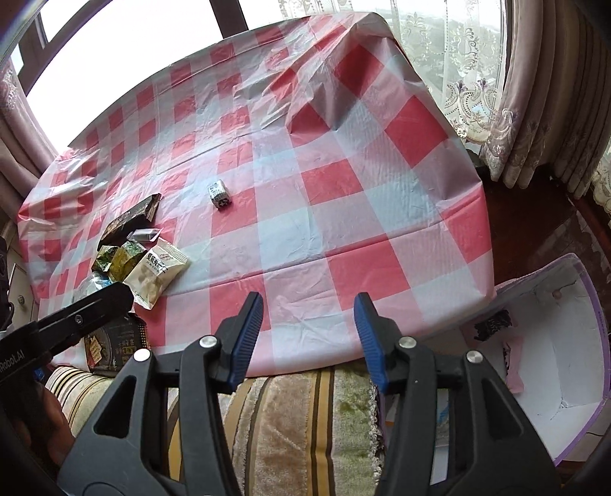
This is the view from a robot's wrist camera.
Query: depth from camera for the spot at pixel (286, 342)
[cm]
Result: around 16.2 centimeters
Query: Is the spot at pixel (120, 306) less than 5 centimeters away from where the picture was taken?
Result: no
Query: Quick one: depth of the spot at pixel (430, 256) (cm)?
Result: around 17.7 centimeters
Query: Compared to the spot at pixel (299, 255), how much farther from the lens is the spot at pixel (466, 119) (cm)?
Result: around 53.1 centimeters
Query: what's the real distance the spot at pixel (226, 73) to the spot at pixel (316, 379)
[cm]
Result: around 54.6 centimeters
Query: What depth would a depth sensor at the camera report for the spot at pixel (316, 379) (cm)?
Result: around 14.3 centimeters
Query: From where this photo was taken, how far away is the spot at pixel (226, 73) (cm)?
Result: around 39.1 centimeters
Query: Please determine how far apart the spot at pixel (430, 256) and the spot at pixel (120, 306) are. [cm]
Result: around 22.6 centimeters
